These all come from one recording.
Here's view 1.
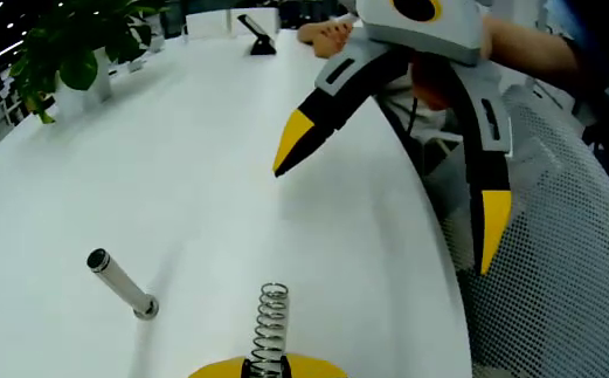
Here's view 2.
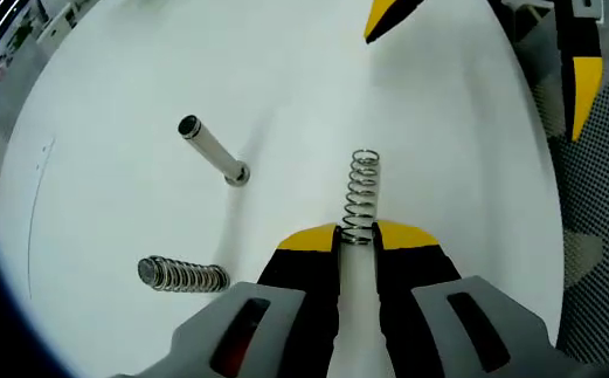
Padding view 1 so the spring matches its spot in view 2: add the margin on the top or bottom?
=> Bottom
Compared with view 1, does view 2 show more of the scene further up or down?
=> Down
